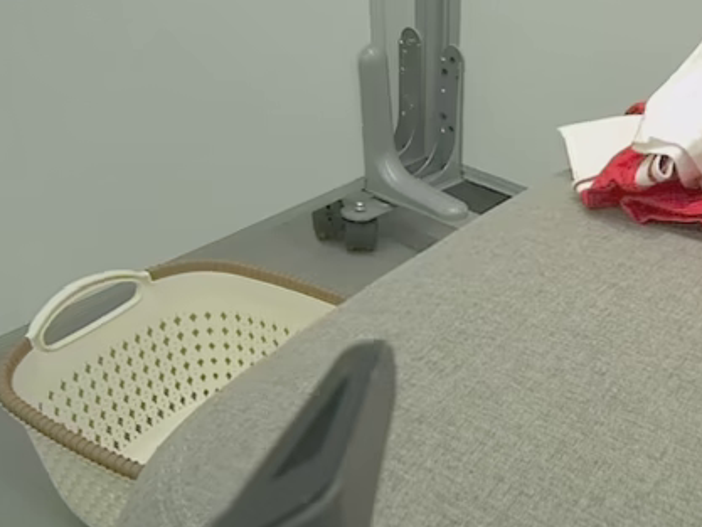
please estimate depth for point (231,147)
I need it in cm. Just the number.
92.5
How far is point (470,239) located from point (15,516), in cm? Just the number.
43.7
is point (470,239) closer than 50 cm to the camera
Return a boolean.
true
